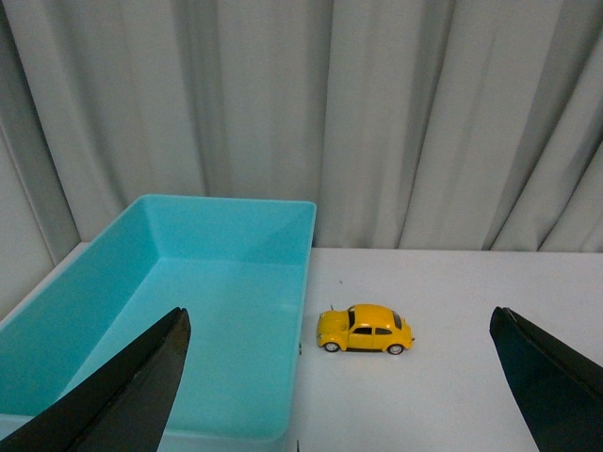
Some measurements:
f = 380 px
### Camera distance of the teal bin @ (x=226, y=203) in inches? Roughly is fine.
Approx. 20in

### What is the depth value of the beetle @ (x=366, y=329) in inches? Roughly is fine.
Approx. 16in

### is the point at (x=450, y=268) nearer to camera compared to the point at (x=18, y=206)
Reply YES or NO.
NO

